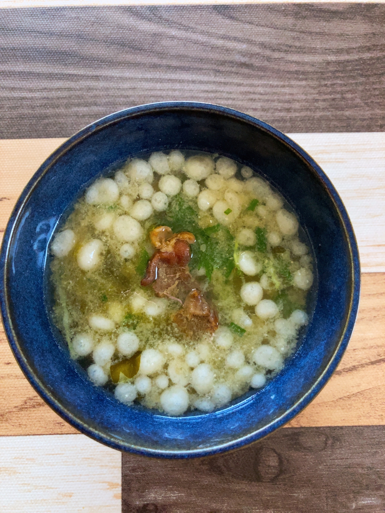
Question: I want to know how far the browned meat at x=178, y=280 is from the camera. No need to be exact.
Answer: 24 cm

Question: what length is the browned meat at x=178, y=280
No need to be exact.
Answer: 5 cm

